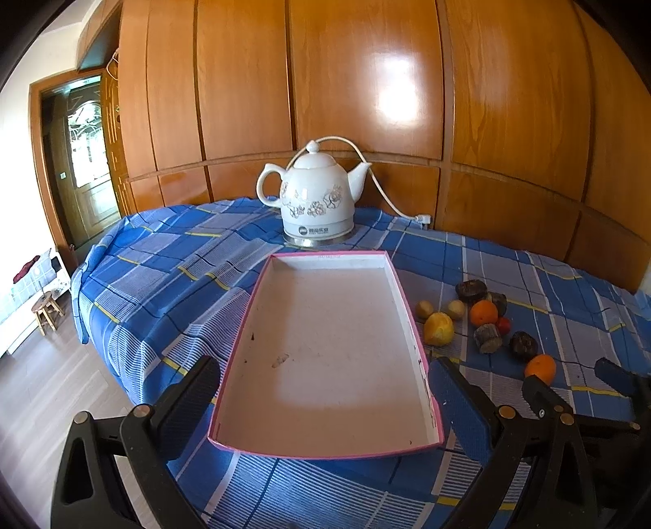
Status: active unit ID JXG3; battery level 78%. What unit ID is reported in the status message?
The reported unit ID is JXG3.

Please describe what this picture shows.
A robot gripper faces a table spread with a blue checked cloth, on which there are a shallow tray, a white kettle with a floral pattern, and an assortment of fruit and other small items, in front of a curved wood-panelled wall.

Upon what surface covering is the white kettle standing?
The white kettle is standing on the blue checked cloth.

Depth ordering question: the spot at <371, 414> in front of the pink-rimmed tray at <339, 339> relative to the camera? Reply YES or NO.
YES

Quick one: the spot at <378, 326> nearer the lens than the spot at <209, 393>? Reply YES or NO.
NO

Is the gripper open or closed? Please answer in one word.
Open

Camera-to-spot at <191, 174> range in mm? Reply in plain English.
Somewhere near 816 mm.

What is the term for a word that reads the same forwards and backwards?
A palindrome

